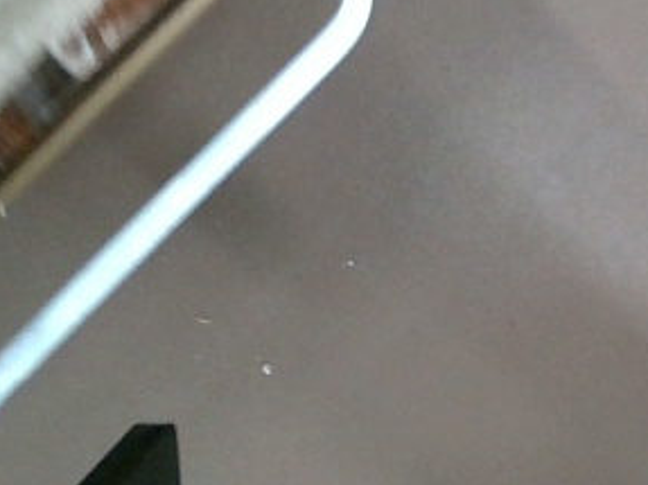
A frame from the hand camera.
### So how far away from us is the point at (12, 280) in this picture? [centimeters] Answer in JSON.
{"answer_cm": 36.9}

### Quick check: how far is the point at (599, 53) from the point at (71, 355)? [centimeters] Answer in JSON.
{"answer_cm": 25.1}

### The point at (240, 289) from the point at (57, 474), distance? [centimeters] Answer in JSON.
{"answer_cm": 10.1}

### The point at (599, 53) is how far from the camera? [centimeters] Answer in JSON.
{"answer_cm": 36.4}

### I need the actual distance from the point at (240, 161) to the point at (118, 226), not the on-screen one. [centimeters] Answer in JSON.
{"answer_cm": 5.4}

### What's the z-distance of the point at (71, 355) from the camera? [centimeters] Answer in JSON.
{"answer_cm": 37.6}

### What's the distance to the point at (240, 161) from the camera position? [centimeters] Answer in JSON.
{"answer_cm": 36.5}

